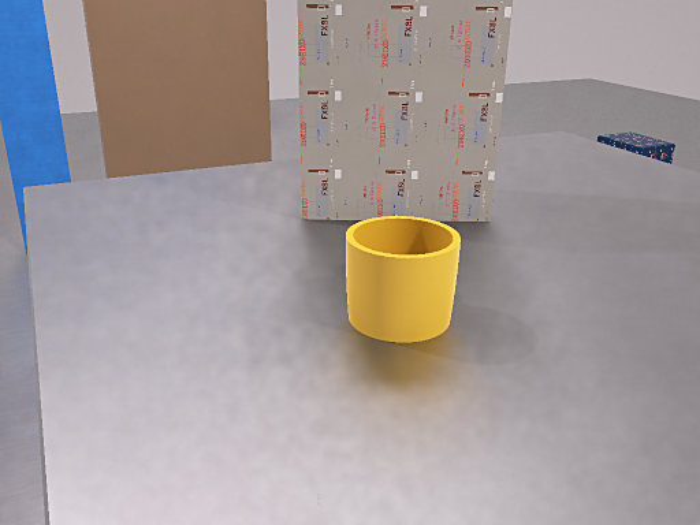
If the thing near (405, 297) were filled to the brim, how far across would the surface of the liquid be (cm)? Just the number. 7
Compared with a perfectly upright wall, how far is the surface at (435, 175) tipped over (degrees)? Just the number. 0
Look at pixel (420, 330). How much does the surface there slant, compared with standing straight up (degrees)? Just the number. 4
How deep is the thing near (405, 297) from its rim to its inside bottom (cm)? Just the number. 6
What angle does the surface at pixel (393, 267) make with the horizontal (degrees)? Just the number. 89
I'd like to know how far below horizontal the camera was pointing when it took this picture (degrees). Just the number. 24
